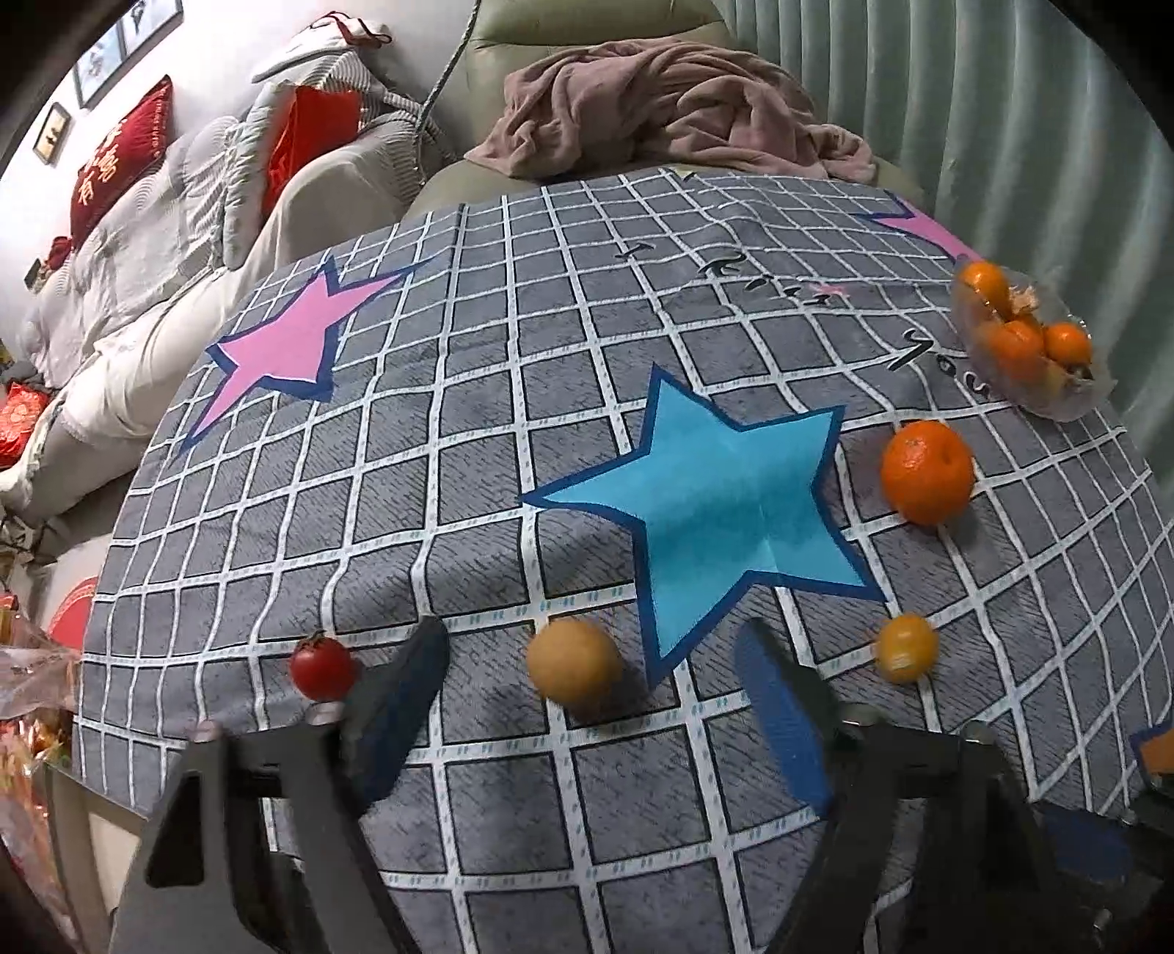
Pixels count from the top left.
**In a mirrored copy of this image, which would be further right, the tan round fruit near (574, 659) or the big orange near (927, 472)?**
the tan round fruit

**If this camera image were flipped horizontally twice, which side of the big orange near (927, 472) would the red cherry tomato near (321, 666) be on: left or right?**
left

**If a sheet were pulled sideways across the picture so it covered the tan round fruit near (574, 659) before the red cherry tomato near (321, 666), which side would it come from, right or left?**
right

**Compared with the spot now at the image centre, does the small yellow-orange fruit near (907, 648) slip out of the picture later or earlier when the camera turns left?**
earlier

